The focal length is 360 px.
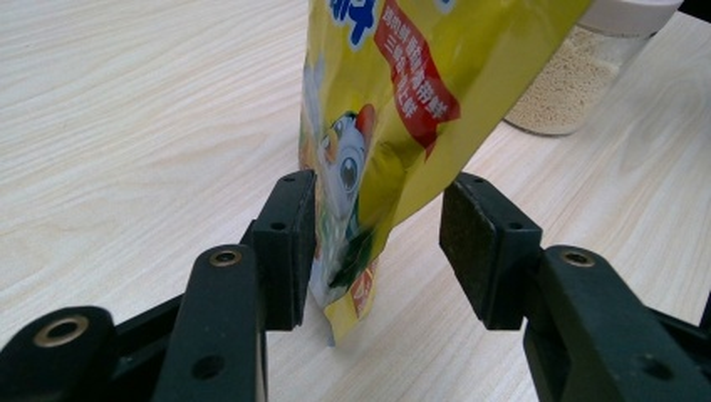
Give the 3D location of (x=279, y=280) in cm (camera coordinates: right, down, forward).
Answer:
(-1.6, 1.7, 7.9)

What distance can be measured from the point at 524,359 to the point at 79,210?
221 mm

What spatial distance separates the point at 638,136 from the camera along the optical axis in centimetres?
26.9

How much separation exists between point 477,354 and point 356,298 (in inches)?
2.69

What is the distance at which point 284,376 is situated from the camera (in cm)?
14.3

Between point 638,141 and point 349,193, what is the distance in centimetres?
27.7

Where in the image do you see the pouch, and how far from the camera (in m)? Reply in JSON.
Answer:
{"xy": [394, 76], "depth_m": 0.071}

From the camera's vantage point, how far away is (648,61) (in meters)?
0.346

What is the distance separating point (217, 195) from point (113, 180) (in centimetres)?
5.6

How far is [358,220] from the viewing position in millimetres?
84

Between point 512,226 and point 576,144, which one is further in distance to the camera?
point 576,144

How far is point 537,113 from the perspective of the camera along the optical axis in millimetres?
243

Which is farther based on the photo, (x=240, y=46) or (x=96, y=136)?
(x=240, y=46)

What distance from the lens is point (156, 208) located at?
0.184 meters

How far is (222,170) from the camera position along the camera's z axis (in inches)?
8.05

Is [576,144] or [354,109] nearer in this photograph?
[354,109]

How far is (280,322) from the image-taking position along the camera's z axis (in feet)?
0.272

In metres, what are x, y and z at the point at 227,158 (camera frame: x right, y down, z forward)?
(-0.073, -0.024, 0.210)
